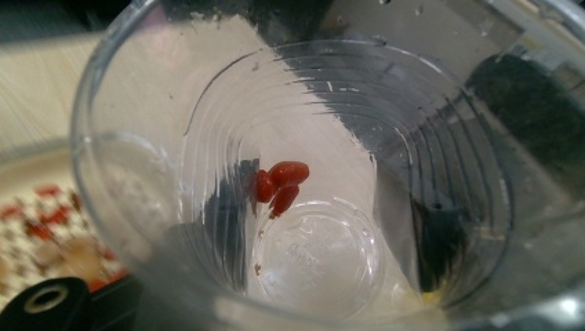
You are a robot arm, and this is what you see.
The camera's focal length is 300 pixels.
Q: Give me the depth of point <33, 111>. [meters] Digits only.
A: 0.355
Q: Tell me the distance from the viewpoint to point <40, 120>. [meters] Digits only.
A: 0.352
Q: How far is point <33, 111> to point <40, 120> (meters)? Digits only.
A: 0.017
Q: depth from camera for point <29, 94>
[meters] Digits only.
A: 0.364
